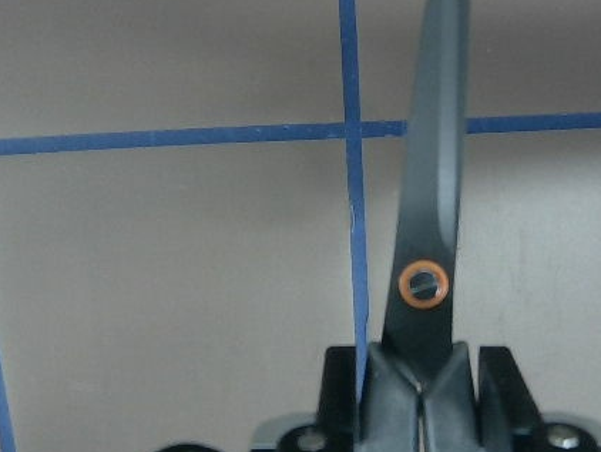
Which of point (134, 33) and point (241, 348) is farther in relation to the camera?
point (241, 348)

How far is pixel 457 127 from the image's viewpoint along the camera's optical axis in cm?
13.9

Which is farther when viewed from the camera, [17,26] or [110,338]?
[110,338]

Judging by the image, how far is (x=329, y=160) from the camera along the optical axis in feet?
1.330

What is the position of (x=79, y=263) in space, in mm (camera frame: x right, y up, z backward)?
(-137, -23, -429)

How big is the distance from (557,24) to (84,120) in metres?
0.291

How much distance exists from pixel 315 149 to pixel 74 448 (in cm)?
25.2

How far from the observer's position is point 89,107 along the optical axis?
407 millimetres

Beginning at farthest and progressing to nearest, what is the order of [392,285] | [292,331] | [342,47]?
[292,331]
[342,47]
[392,285]

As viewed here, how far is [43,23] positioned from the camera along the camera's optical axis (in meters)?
0.399

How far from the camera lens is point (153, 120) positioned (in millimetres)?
407

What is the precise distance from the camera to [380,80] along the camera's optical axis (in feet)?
1.289

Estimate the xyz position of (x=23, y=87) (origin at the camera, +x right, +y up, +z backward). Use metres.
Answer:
(-0.164, 0.083, -0.407)

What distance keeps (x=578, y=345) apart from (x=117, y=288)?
0.980 feet

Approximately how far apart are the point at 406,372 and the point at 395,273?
2.2 cm

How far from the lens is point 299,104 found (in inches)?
15.71

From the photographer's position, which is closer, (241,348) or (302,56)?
(302,56)

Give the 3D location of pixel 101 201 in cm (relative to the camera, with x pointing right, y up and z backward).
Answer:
(-12.1, 1.5, -42.0)

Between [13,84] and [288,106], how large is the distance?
163 mm

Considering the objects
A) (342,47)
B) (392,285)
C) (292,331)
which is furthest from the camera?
(292,331)

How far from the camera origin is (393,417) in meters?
0.143

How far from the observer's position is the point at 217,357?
43.5 cm

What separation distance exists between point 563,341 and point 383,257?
0.430 ft
